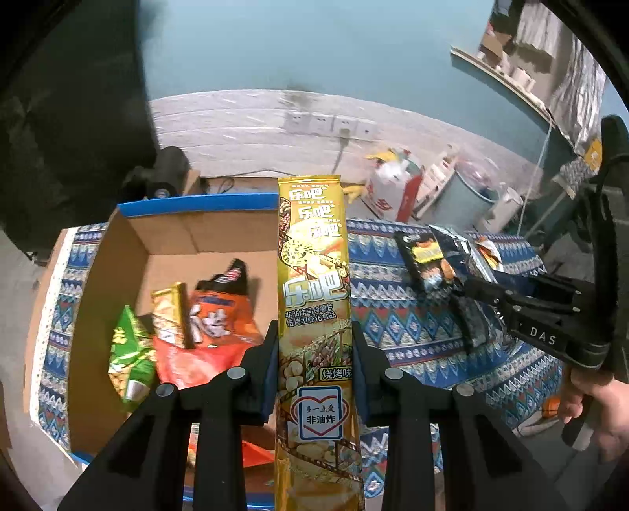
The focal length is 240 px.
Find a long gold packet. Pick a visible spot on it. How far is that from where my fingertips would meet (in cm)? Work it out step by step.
Where the fingertips would meet: pixel (312, 328), depth: about 13.1 cm
Long gold packet: pixel (317, 446), depth: about 8.2 cm
Ahead = object depth - fingertip depth = 8.2 - 13.1 = -4.9 cm
Right of the fingertips: about 0.2 cm
Down from the fingertips: about 4.3 cm
Straight-line distance = sqrt(ahead^2 + right^2 + down^2) = sqrt((-4.9)^2 + 0.2^2 + 4.3^2) = 6.5 cm
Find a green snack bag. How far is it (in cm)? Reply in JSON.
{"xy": [132, 359], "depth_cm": 19.4}
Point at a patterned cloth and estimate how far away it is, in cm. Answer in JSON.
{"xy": [420, 339], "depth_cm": 31.5}
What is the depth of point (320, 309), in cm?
10.8
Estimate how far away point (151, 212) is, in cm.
25.4
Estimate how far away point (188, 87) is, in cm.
55.5
